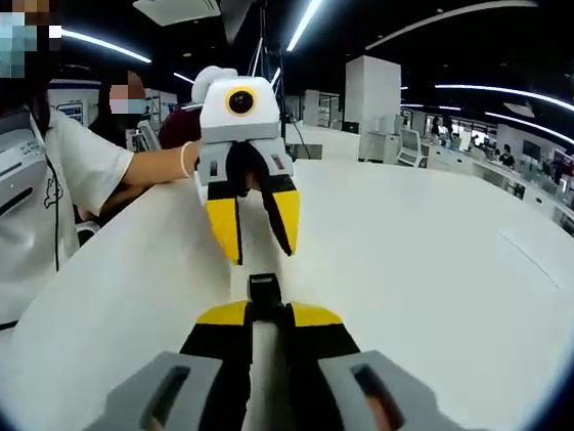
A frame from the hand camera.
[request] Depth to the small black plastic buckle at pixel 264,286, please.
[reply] Close to 14.1cm.
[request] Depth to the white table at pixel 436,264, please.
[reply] Close to 17.7cm.
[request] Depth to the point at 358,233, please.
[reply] Close to 23.0cm.
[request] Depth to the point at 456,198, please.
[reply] Close to 39.1cm.
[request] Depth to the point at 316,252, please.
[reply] Close to 19.7cm.
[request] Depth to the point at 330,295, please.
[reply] Close to 14.7cm.
